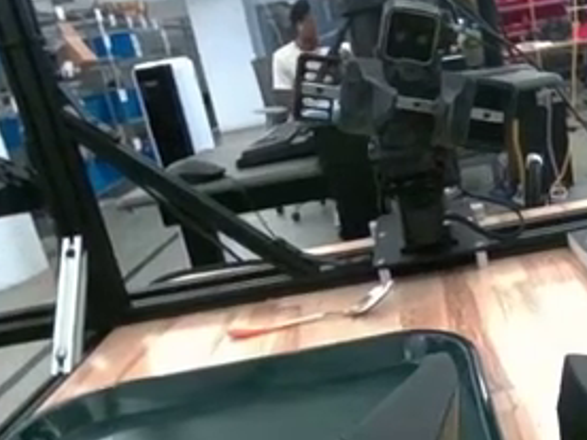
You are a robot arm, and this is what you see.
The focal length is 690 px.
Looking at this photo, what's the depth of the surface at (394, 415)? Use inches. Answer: 3.1
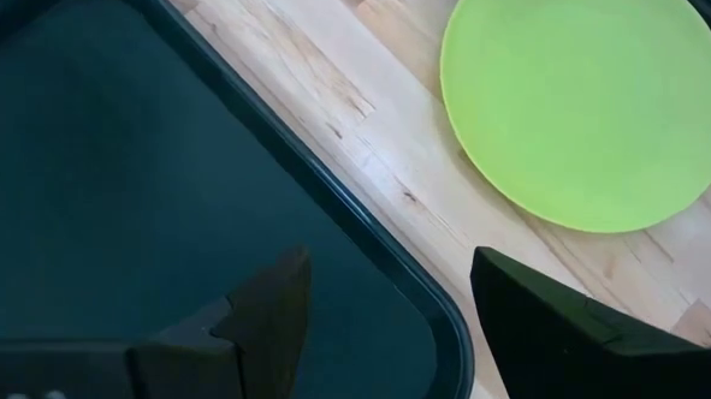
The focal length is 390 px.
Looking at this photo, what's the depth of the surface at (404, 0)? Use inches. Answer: 13.3
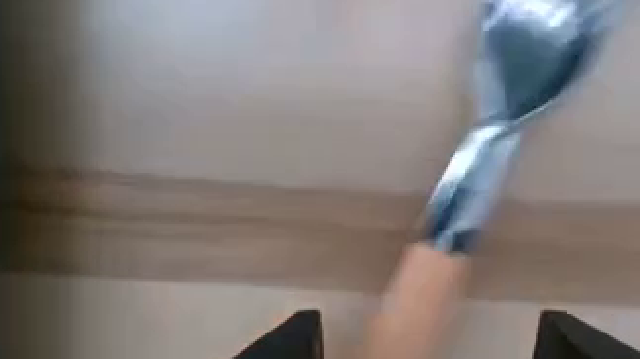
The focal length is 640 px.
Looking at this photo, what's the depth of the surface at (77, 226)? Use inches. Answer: 5.0
